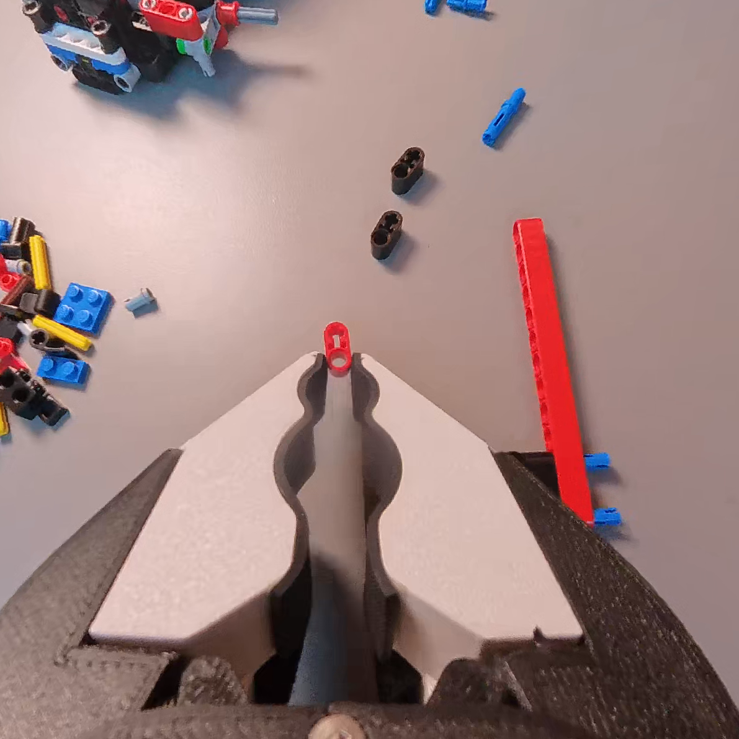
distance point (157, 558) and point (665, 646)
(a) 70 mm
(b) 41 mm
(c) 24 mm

(a)

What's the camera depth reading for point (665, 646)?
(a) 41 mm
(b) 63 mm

(b)

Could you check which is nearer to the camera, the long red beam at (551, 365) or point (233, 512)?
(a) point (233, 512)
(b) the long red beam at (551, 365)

(a)

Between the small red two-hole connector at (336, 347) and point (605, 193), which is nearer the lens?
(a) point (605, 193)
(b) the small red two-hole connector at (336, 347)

(b)

